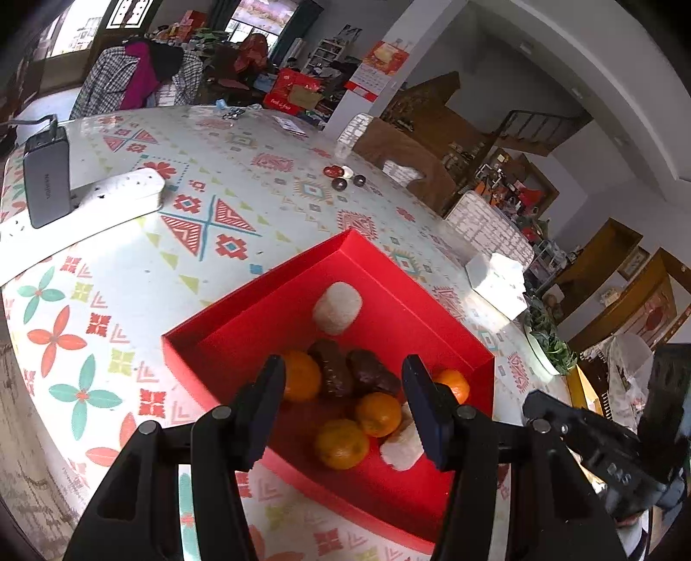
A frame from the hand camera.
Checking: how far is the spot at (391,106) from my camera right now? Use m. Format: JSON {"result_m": 2.72}
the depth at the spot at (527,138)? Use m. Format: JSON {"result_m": 3.26}
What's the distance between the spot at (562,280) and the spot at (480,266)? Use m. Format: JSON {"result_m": 3.87}
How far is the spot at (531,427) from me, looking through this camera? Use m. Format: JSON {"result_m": 0.06}
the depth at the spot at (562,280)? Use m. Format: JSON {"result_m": 2.96}
